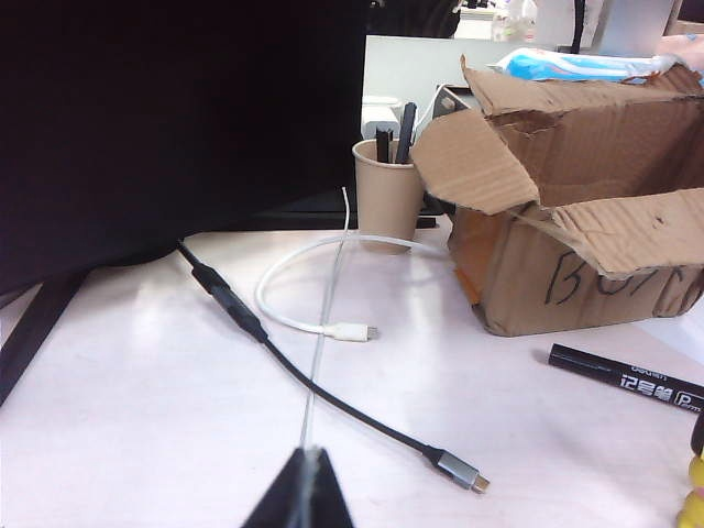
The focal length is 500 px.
Find the distance between the spot at pixel (x=321, y=273) and the camera.
1. 10 cm
2. 44 cm
3. 26 cm
4. 16 cm
2
Is the spot at pixel (x=424, y=495) farther from the camera than the spot at pixel (x=440, y=277)?
1. No
2. Yes
1
Pick the nearer of the paper cup at pixel (x=387, y=197) and the spot at pixel (x=207, y=46).
1. the paper cup at pixel (x=387, y=197)
2. the spot at pixel (x=207, y=46)
2
Camera-to-spot at pixel (x=609, y=91) range?
1. 39 cm
2. 80 cm
3. 339 cm
4. 164 cm
1
camera distance: the spot at pixel (x=329, y=278) less than the spot at pixel (x=188, y=463)?
1. Yes
2. No
2
what is distance between the paper cup at pixel (x=387, y=197) and the spot at pixel (x=207, y=46)
1. 30 cm
2. 13 cm
3. 19 cm
3
